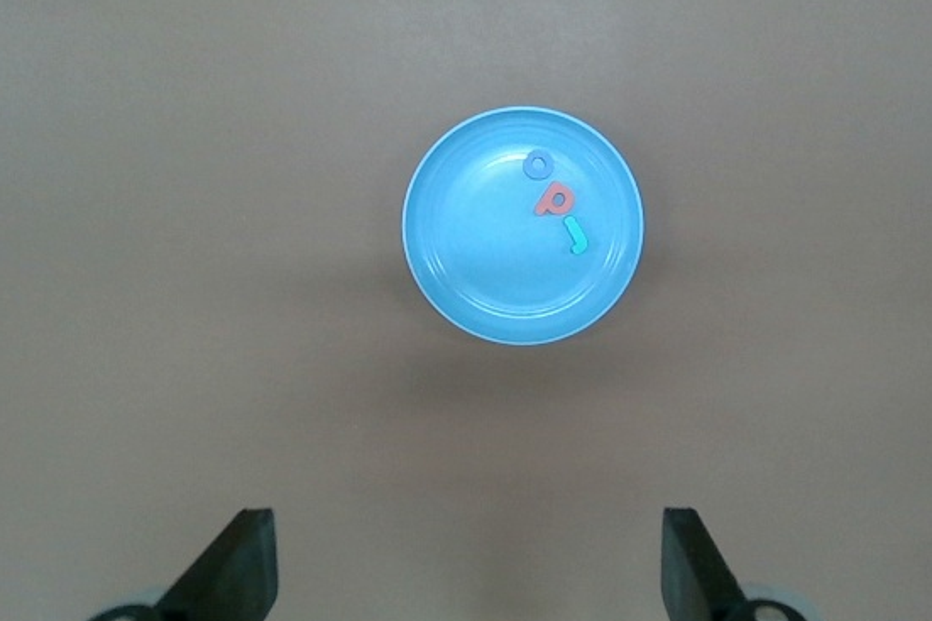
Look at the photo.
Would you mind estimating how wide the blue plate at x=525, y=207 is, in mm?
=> 197mm.
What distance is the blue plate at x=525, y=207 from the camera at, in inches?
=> 21.7in.
